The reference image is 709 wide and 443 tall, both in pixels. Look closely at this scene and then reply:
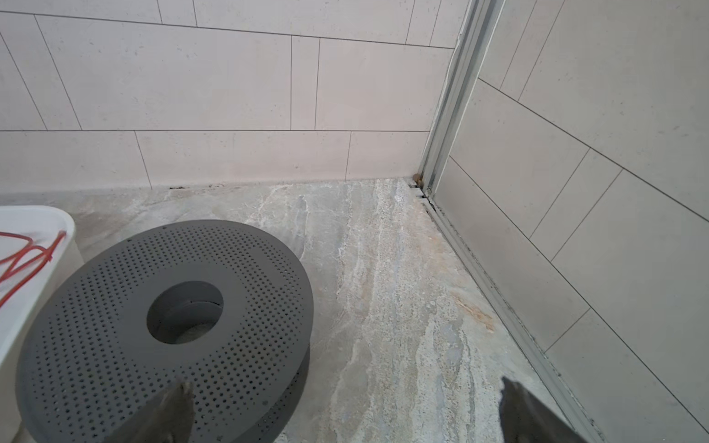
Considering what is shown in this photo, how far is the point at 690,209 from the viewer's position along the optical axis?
26.0 cm

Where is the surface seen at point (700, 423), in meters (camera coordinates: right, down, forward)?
(0.281, 0.152, 0.261)

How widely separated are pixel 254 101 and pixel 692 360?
1.717 feet

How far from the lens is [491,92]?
443 millimetres

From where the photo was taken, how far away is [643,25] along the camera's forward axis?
0.282m

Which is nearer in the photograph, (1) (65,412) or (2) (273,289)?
(1) (65,412)

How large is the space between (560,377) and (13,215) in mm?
601

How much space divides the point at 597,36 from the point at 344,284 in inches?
13.77

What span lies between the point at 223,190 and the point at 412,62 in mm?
332

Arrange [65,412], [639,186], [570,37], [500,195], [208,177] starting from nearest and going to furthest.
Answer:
1. [65,412]
2. [639,186]
3. [570,37]
4. [500,195]
5. [208,177]

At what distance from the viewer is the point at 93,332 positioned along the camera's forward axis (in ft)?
0.691

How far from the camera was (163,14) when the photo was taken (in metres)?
0.345

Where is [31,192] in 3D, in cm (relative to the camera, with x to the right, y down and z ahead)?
(-45.1, -3.9, 41.1)

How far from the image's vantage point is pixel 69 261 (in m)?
0.271

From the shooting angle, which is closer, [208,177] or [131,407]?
[131,407]

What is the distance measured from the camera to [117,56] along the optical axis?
0.356 meters

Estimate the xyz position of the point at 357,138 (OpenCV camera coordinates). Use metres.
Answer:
(0.003, -0.127, 0.512)

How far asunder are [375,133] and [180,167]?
0.309 metres

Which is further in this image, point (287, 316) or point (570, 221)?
point (570, 221)

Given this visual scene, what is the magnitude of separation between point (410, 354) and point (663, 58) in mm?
326

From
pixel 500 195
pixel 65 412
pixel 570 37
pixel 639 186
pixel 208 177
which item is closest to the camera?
pixel 65 412

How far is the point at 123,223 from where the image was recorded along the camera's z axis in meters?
0.376

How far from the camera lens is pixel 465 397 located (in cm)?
29.0
